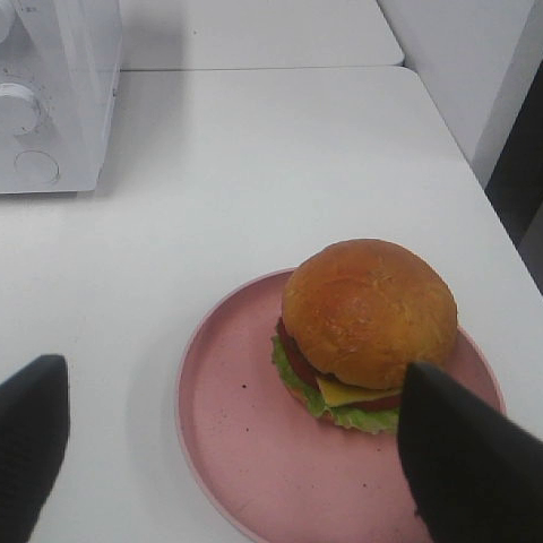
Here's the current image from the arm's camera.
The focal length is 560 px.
[INFO] fingertip plane to the burger @ (370, 311): 181 millimeters
[INFO] the pink plate @ (230, 442) in-plane gripper correction: 2 millimeters to the left / 168 millimeters down
[INFO] the burger @ (370, 311) left or right of hand: Right
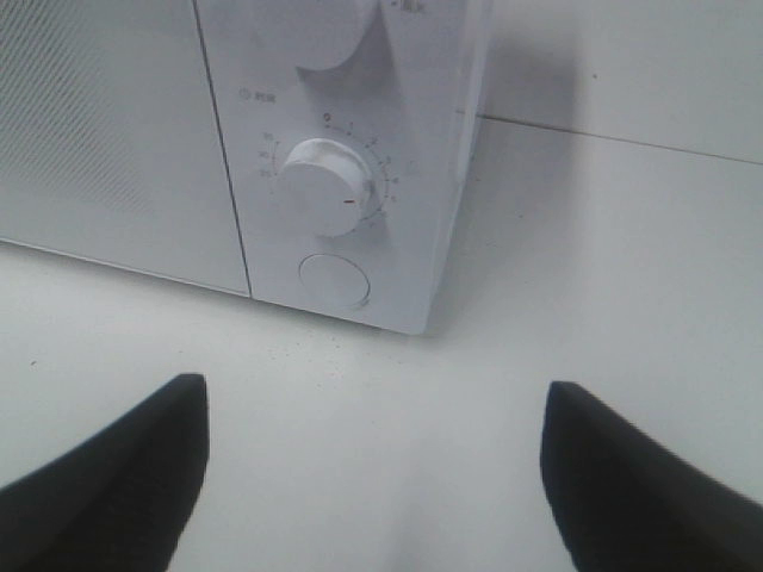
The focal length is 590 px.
[INFO] fingertip plane to the round button: 160 millimeters
[INFO] the round button left or right of hand: Left
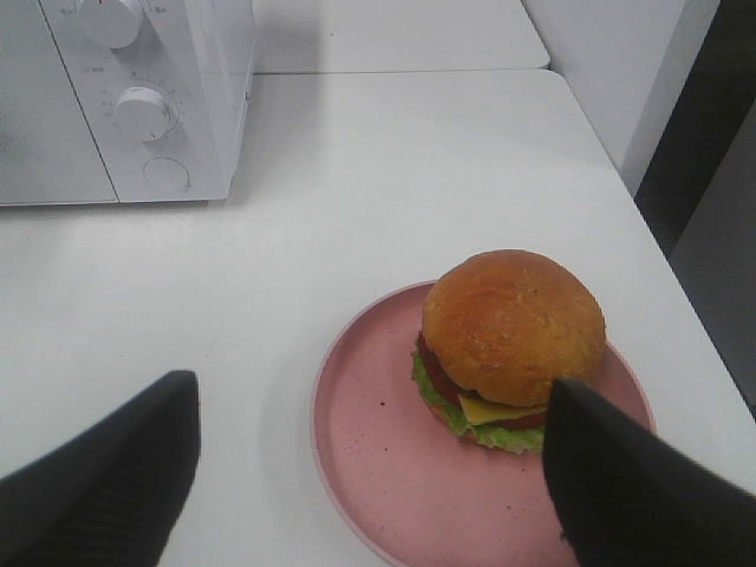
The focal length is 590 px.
[INFO] fingertip plane to the burger @ (510, 343): 176 millimeters
[INFO] the burger @ (510, 343) left or right of hand: Right
